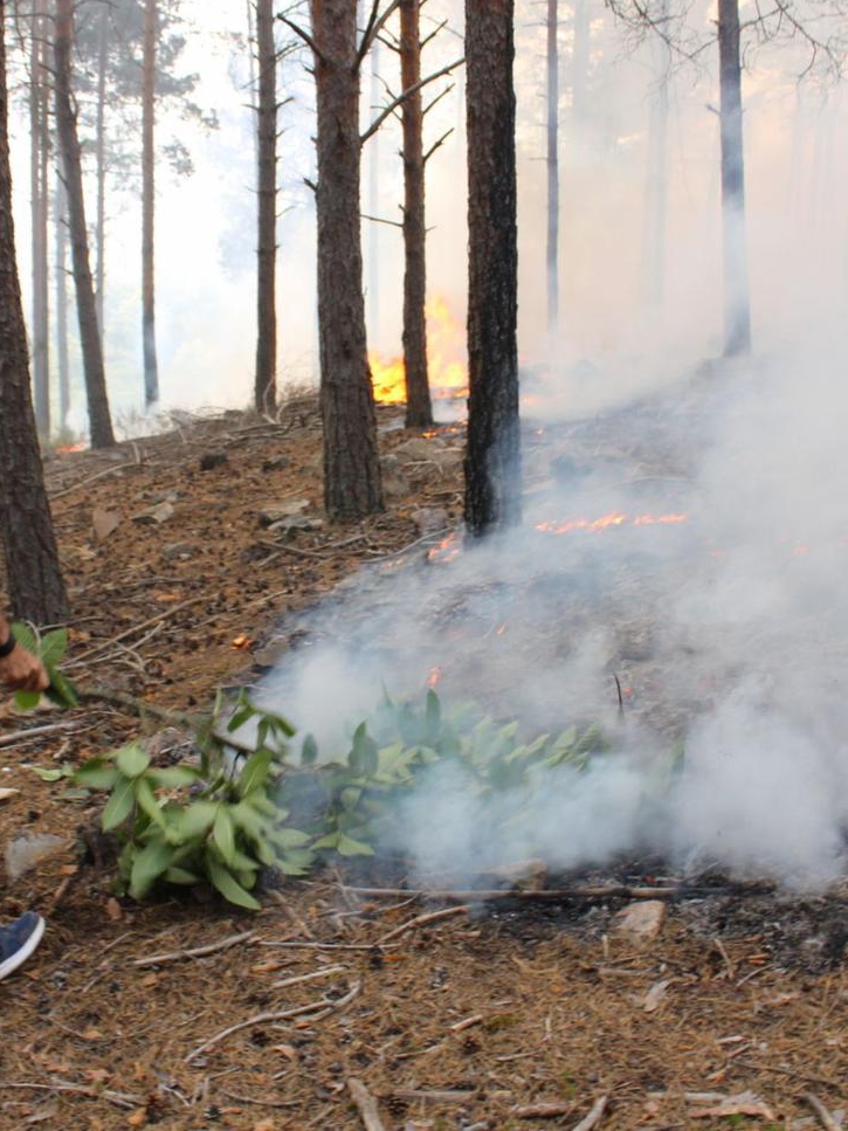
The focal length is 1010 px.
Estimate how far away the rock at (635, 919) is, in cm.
340.8
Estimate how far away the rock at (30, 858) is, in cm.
428.1
